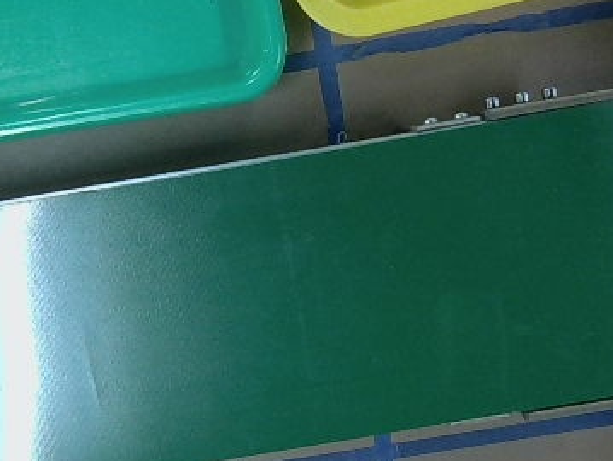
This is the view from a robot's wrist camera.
### For this image, determine the depth of pixel (2,287).
Options: 86.8 cm | 39.6 cm
39.6 cm

### Tell me which of pixel (145,16) and pixel (545,171) is more distant from the lens.
Options: pixel (145,16) | pixel (545,171)
pixel (145,16)

### Pixel (537,152) is how far from the camera?
Options: 8.1 cm | 17.6 cm | 3.8 cm | 38.0 cm
38.0 cm

### Pixel (159,429) closer than 20 cm to the lens?
Options: Yes | No
No

### What's the depth to pixel (540,393)?
Options: 67.5 cm | 114.9 cm | 23.3 cm | 39.7 cm
39.7 cm

